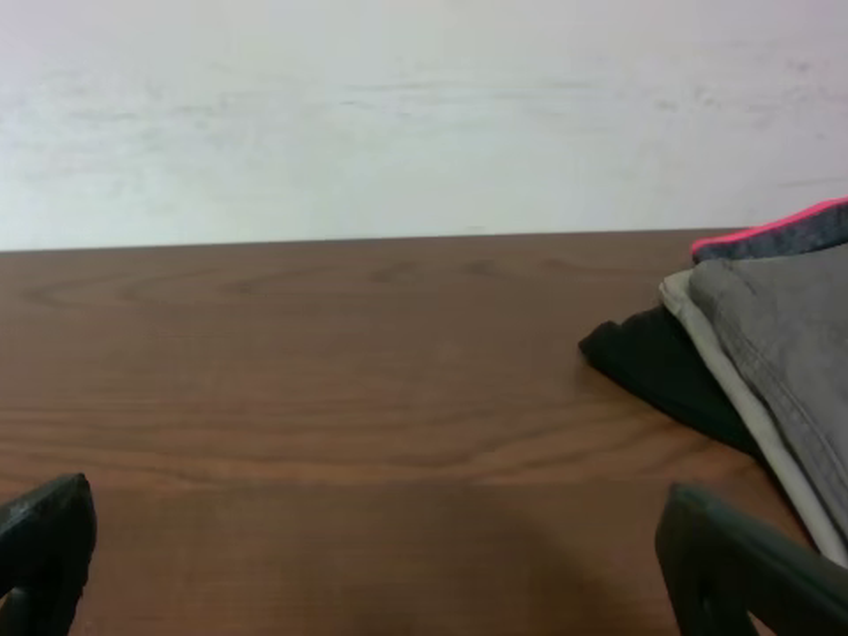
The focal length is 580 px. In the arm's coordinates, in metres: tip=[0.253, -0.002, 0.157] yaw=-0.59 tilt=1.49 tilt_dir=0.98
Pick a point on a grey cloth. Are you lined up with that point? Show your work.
Grey cloth: pixel (827, 318)
Going straight down, the gripper lands: below the image
Offset right in the image ≈ 0.298 m
Offset up in the image ≈ 0.277 m
Image right, in the arm's axes = (cos(yaw), sin(yaw)) = (cos(-0.59), sin(-0.59)) = (0.831, -0.556)
Image up, in the arm's axes = (-sin(yaw), cos(yaw)) = (0.556, 0.831)
Move = offset right * image right + offset up * image up = 0.298 * (0.831, -0.556) + 0.277 * (0.556, 0.831) = (0.402, 0.064) m
Target = tip + move = (0.253, -0.002) + (0.402, 0.064) = (0.655, 0.062) m
Length of the move = sqrt(0.402^2 + 0.064^2) = 0.407 m
Lined up (within 0.02 m)? 0.407 >= 0.02, so no
